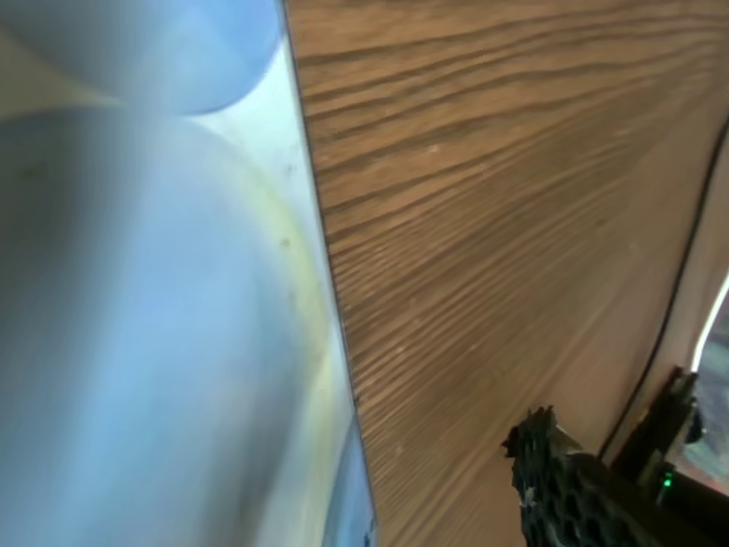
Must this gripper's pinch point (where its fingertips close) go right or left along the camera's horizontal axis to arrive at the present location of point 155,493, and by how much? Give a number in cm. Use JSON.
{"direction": "left", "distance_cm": 2.9}

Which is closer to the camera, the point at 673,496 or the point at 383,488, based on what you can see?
the point at 383,488

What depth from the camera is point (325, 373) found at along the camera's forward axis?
10.9 cm

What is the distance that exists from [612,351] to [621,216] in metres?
0.103

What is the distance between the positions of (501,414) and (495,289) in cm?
6.8

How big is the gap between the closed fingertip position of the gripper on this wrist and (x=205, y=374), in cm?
3.0

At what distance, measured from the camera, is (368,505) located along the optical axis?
0.150 meters

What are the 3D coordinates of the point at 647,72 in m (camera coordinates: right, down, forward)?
(0.120, -0.086, 0.214)

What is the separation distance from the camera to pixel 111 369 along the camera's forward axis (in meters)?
0.071

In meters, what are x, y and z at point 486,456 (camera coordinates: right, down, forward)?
(0.051, 0.078, 0.211)

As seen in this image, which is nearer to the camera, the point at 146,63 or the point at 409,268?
the point at 146,63

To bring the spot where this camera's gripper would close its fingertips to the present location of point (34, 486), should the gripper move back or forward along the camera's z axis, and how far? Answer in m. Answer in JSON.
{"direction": "back", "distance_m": 0.027}

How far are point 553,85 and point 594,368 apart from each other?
0.630 ft

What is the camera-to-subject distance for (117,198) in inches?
2.55

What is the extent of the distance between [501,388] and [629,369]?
0.211 metres

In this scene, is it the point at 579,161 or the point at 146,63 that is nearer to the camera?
the point at 146,63

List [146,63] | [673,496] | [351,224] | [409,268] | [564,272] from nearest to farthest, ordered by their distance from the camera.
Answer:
[146,63]
[351,224]
[409,268]
[564,272]
[673,496]

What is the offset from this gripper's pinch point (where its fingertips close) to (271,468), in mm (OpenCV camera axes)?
(-14, 7, 8)

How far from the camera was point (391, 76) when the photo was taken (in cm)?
10.5

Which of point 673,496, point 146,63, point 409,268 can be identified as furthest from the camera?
point 673,496

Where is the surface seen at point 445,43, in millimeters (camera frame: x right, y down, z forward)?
(19, -53, 115)

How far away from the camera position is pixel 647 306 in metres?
0.340

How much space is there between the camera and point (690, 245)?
15.10 inches

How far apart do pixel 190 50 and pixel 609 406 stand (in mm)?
367

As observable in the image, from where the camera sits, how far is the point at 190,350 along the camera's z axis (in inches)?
3.11

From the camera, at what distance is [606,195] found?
22.3 centimetres
